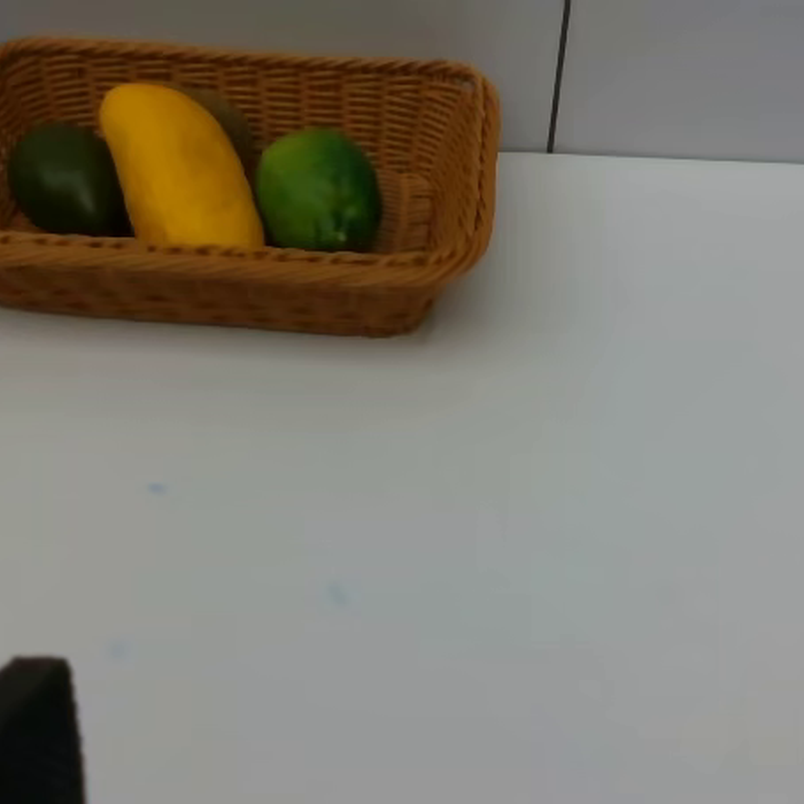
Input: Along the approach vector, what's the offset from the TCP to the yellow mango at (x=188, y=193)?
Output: approximately 42.2 centimetres
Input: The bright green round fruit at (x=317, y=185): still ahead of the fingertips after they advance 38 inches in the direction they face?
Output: nope
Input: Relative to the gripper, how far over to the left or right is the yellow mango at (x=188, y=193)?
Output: 11.2 centimetres to the left
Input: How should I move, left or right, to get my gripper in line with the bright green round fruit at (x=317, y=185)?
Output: left
